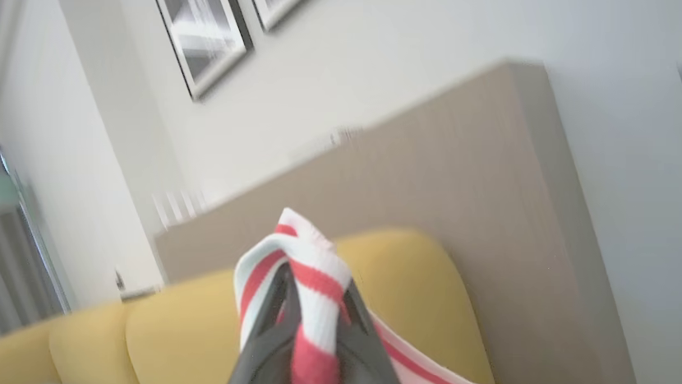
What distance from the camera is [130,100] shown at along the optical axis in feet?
6.00

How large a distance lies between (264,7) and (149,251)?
107.4 cm

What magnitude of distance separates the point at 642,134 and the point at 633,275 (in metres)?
0.29

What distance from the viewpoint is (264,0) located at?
55.47 inches

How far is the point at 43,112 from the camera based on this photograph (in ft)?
7.46

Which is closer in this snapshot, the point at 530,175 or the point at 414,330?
the point at 414,330

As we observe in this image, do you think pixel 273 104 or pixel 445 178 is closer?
pixel 445 178

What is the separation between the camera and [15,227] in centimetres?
279.2

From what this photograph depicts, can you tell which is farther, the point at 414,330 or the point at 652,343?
the point at 652,343

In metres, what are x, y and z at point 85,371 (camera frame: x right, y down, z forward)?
(-1.211, 0.844, 1.714)

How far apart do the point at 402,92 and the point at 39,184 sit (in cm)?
270.5

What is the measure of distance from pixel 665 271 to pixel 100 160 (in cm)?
207.0

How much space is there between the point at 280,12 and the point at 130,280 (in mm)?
1417

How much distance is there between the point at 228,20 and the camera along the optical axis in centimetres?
154.3

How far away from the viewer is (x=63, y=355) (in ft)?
6.33

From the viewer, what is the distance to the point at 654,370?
0.84 metres

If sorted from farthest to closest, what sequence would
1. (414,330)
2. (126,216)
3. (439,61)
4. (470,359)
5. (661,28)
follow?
(126,216)
(439,61)
(661,28)
(470,359)
(414,330)

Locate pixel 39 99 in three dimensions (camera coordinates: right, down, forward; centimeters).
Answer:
(-176.0, -55.2, 226.0)

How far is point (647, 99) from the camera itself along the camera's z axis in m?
0.82

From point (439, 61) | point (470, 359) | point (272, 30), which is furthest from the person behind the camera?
point (272, 30)

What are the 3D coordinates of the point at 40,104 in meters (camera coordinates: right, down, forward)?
(-1.774, -0.524, 2.282)

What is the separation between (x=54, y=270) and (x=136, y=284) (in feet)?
5.09

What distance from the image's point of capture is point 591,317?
27.55 inches
